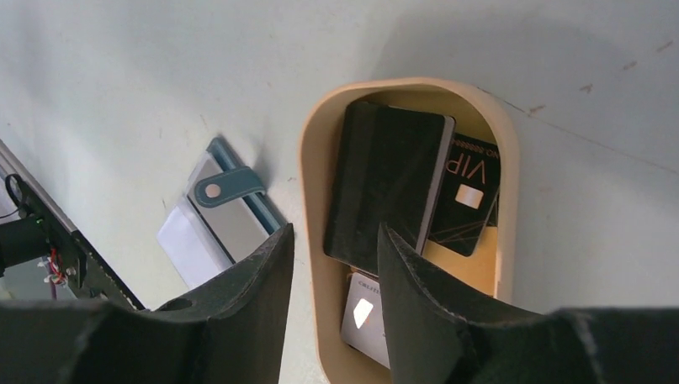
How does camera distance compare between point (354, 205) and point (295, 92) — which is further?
point (295, 92)

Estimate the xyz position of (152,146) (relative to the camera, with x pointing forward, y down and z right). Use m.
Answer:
(0.342, -0.043, -0.177)

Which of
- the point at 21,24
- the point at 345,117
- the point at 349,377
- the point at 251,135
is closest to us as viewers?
the point at 345,117

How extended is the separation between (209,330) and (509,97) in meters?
0.165

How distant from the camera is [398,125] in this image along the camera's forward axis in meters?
0.178

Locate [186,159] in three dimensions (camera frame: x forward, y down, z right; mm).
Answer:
(317, -29, -134)

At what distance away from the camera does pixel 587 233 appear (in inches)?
6.42

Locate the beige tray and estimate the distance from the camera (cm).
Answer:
(510, 201), 15.1 cm

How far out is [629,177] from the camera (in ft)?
0.491

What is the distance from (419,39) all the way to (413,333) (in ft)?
0.500

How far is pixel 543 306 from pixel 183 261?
296 millimetres

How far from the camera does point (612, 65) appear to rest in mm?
144

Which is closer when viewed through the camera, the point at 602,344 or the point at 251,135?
the point at 602,344

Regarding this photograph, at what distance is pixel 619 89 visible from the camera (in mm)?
145

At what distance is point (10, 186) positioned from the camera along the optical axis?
1.817ft

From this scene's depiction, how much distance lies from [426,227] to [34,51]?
20.68 inches

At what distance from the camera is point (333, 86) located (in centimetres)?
21.8

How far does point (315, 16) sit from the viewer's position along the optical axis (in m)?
0.213
